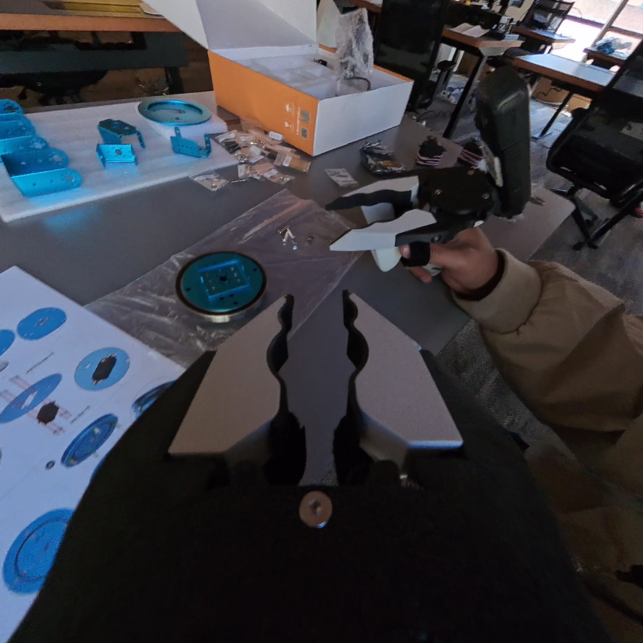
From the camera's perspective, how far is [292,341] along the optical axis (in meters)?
0.275

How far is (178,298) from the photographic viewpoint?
0.284m

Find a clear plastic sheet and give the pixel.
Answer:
[243,240]

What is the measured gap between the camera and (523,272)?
0.291 meters

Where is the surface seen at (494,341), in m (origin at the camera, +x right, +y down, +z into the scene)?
(0.205, 0.024, 0.320)

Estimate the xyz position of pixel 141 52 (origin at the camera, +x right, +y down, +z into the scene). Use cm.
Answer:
(-64.8, -97.0, 97.1)

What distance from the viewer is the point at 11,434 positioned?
0.196m

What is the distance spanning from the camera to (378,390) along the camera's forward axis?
7.9 centimetres

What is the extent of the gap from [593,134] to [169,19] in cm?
223.0

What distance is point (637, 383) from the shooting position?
0.252 m

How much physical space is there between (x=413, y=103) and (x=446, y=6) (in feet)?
1.573

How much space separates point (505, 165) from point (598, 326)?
0.192 metres

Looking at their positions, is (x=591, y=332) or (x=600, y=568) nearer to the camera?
(x=600, y=568)

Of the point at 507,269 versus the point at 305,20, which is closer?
the point at 507,269

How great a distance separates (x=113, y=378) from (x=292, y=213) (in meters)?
0.298

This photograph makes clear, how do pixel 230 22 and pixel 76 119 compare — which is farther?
pixel 230 22

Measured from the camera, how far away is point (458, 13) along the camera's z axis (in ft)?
6.725

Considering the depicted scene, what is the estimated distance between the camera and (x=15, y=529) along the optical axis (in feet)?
0.550
